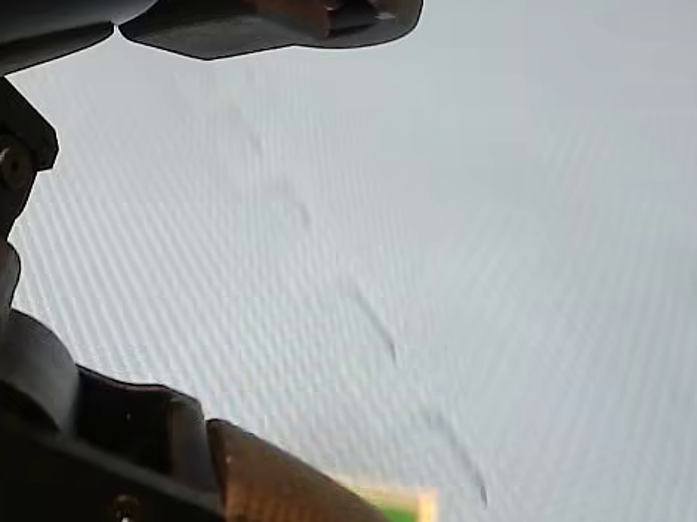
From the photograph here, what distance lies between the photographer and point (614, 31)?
1.743 feet

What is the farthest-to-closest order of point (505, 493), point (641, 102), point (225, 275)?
1. point (641, 102)
2. point (225, 275)
3. point (505, 493)

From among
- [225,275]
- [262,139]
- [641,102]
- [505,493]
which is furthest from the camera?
[641,102]

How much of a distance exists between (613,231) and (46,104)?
22.7cm

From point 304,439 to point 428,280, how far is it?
8.4cm

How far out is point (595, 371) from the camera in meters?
0.298

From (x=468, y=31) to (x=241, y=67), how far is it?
131 millimetres

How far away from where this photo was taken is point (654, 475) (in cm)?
26.5

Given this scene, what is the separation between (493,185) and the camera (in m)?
0.376

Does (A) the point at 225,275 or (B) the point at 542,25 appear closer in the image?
(A) the point at 225,275

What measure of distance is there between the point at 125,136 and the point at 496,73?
0.598 ft

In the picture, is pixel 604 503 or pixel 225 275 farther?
pixel 225 275

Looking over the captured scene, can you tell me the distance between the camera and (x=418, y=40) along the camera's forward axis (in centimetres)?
47.4

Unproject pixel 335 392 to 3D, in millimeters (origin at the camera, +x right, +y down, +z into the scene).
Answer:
(-4, 36, 276)

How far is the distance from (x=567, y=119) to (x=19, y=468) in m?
0.383

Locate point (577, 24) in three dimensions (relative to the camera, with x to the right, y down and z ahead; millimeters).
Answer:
(131, -134, 530)

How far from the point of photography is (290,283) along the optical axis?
312 mm

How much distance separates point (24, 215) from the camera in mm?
322

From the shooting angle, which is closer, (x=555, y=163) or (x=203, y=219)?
(x=203, y=219)

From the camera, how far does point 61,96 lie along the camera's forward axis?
389 mm

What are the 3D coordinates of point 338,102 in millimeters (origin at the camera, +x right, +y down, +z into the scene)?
(-4, -65, 411)

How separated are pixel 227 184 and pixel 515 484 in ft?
0.507

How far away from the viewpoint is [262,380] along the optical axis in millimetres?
276
